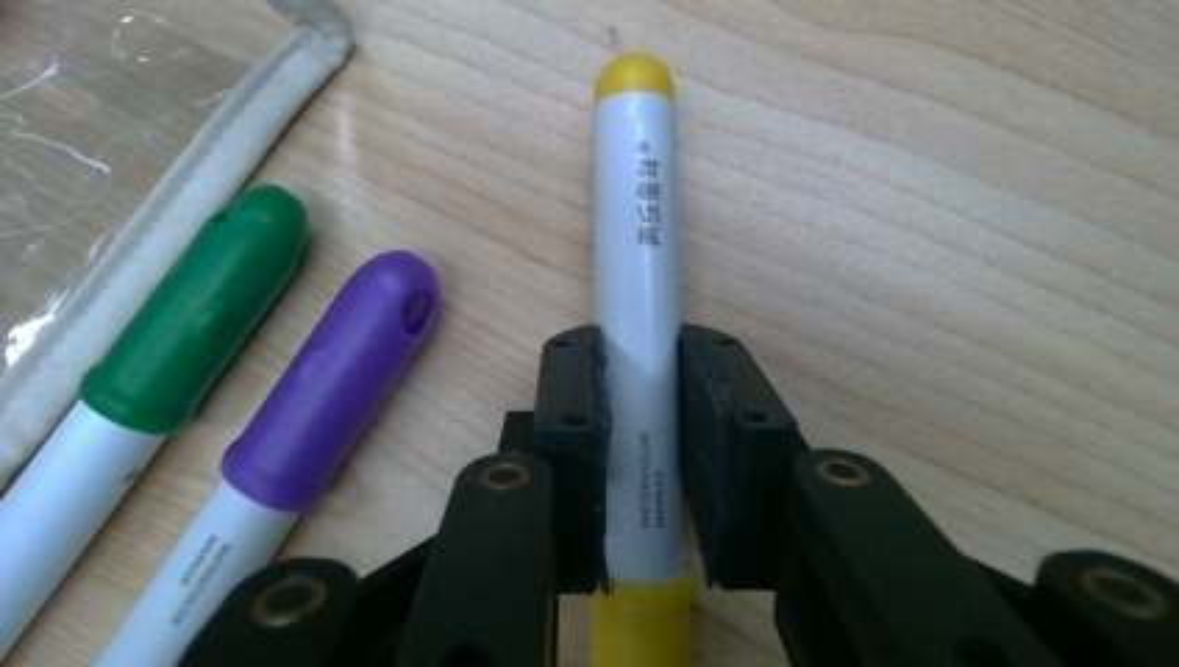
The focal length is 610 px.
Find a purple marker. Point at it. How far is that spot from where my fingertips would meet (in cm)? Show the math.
Where the fingertips would meet: pixel (636, 368), depth ≈ 11.2 cm
Purple marker: pixel (285, 457), depth ≈ 9.8 cm
Ahead = object depth - fingertip depth = 9.8 - 11.2 = -1.4 cm
Right of the fingertips ≈ -5.8 cm
Down from the fingertips ≈ 1.4 cm
Straight-line distance = √(ahead² + right² + down²) = √((-1.4)² + (-5.8)² + 1.4²) = 6.1 cm
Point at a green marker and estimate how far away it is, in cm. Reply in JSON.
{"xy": [157, 371], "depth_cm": 10.0}
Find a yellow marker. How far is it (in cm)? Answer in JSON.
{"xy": [643, 610], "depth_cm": 8.2}
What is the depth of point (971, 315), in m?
0.112
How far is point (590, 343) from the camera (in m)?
0.086
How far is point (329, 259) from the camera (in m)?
0.117
